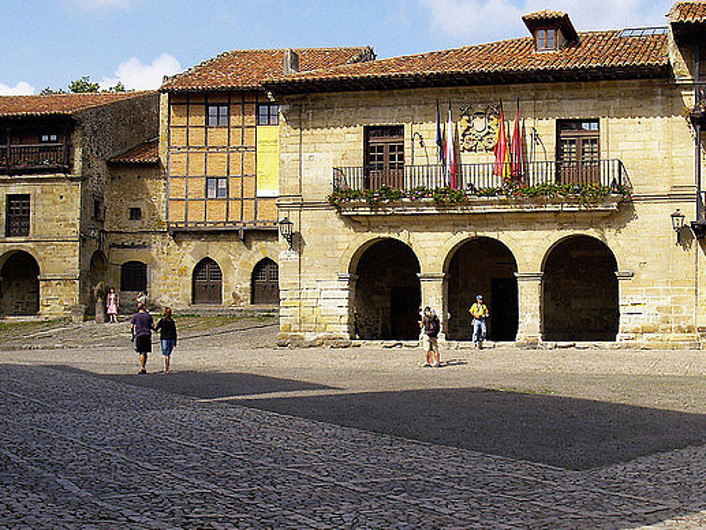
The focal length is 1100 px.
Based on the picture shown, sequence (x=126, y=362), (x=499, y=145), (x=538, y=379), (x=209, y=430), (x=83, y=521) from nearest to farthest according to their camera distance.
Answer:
(x=83, y=521)
(x=209, y=430)
(x=538, y=379)
(x=126, y=362)
(x=499, y=145)

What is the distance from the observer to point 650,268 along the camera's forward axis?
31.1 meters

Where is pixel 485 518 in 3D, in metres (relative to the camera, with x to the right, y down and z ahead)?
(0.91, 1.74, 7.45)

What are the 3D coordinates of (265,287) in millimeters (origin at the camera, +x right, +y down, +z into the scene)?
(-3522, 944, 45588)

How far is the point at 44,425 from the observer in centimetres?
1314

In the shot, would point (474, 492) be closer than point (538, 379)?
Yes

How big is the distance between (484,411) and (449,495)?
18.4 ft

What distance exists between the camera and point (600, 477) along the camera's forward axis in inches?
354

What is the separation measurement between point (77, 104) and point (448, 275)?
2171cm

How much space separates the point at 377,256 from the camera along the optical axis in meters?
36.2

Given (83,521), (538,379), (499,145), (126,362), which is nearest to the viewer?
(83,521)

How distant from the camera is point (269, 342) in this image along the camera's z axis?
35.3m

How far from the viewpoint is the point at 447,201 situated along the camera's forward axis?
3277cm

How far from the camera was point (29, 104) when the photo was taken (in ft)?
158

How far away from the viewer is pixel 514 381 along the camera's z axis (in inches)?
746

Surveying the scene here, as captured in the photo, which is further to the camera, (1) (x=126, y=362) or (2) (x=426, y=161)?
(2) (x=426, y=161)

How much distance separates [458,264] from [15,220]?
68.1ft

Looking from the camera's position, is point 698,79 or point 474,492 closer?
point 474,492

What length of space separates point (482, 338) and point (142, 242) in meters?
21.6

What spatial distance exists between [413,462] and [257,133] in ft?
122

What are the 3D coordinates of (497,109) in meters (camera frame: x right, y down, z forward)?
(4.33, -4.61, 32.80)

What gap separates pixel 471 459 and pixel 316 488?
6.47 ft

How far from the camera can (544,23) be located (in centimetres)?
3390
